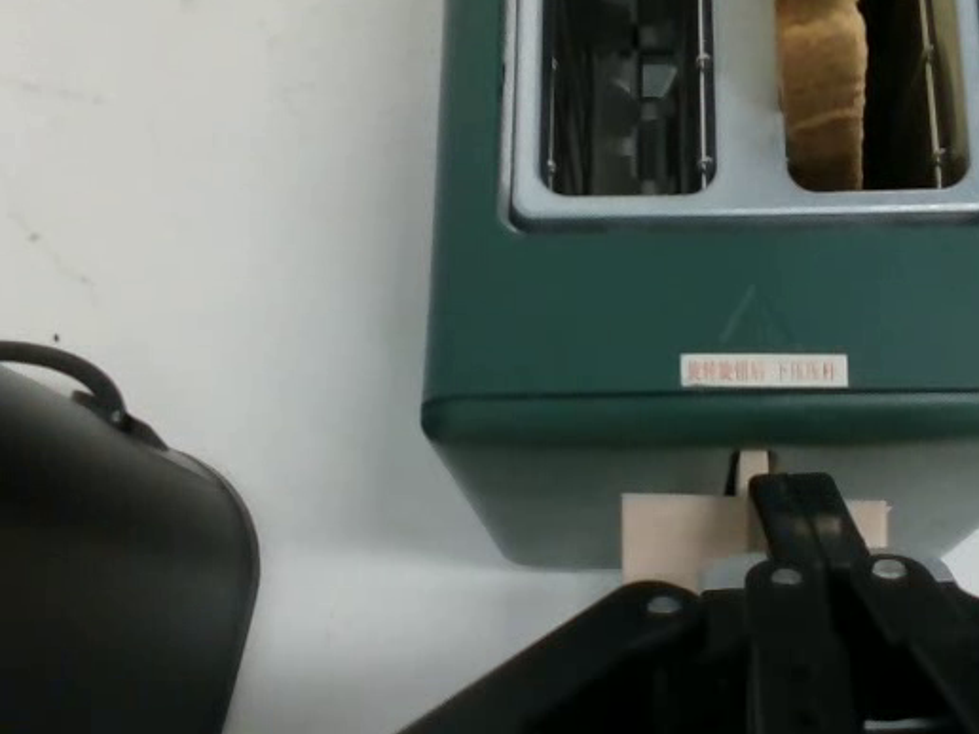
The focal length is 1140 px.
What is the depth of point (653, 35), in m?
0.342
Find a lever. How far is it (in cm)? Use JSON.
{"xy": [664, 530], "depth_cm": 21.4}
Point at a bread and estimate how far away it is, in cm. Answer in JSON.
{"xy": [818, 65], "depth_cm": 21.8}
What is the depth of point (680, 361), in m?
0.210
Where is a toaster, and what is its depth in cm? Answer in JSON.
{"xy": [761, 311], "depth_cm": 21.2}
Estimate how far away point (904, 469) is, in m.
0.230
